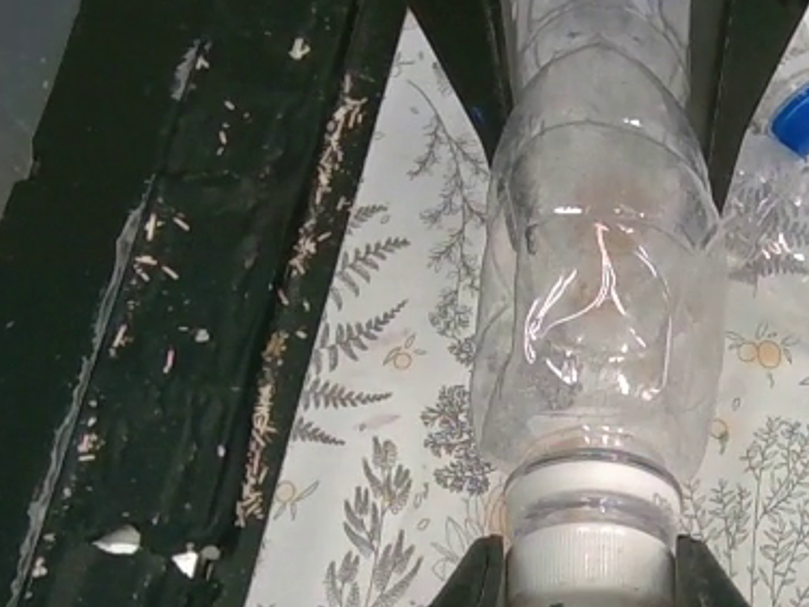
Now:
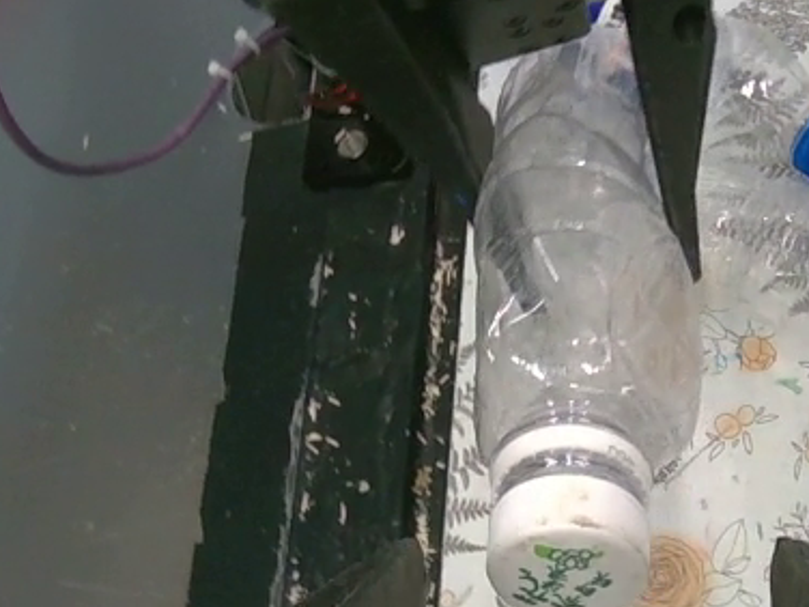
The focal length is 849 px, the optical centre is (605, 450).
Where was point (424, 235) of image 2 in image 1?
[334, 61]
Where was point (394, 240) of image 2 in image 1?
[295, 53]
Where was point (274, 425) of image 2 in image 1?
[95, 230]
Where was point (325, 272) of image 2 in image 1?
[199, 63]
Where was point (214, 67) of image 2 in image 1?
out of view
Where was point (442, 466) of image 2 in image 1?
[303, 335]
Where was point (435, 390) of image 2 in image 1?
[310, 246]
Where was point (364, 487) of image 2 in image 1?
[202, 336]
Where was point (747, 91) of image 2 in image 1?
hidden
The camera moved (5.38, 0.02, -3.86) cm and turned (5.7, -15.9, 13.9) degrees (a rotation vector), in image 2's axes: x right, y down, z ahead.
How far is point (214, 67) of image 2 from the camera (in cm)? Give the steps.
Match in image 1: out of view, so can't triangulate
Depth by eye ≈ 55.7 cm
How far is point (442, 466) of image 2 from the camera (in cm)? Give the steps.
Match in image 1: (303, 335)
Lens distortion: small
With the camera's turn undone = (303, 335) rotated by (-5.7, 15.9, -13.9) degrees = (542, 468)
Shift in x = 542 - 442 = 100 px
Pixels from centre = 542 - 605 = -63 px
Depth = (focal length × move right - pixels from centre × move ahead) / shift = (849 × 5.38 - (-63) × (-3.86)) / 100 = (4567.62 - 243.18) / 100 = 4324.44 / 100 = 43.2 cm
